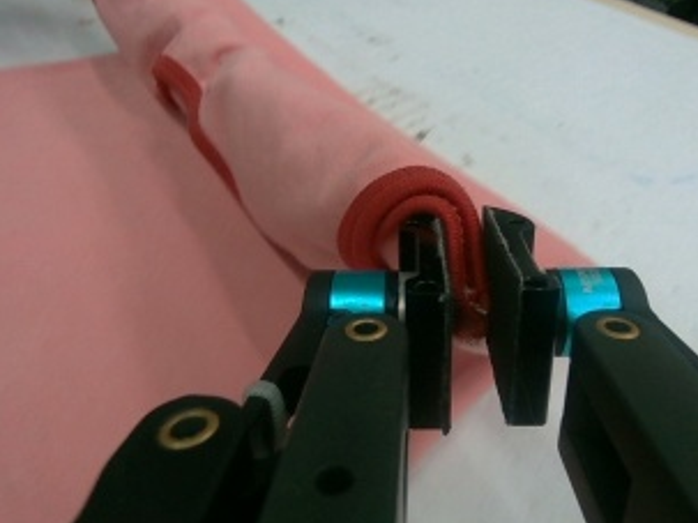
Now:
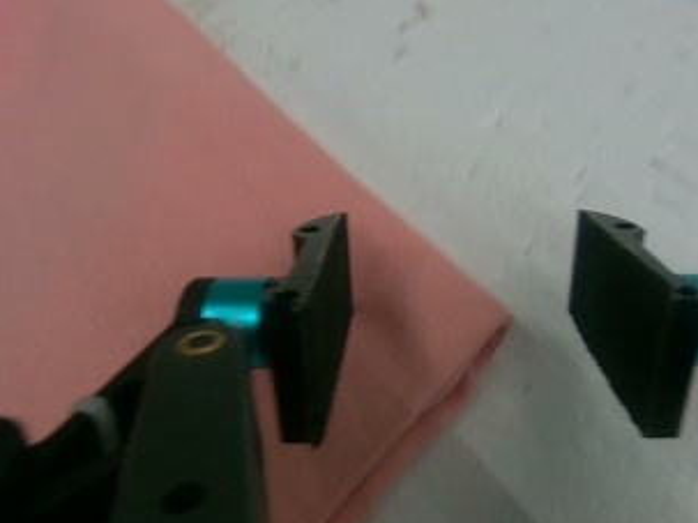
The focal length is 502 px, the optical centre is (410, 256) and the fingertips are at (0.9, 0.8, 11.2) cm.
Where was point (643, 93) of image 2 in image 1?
[606, 228]
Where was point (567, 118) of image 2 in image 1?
[559, 237]
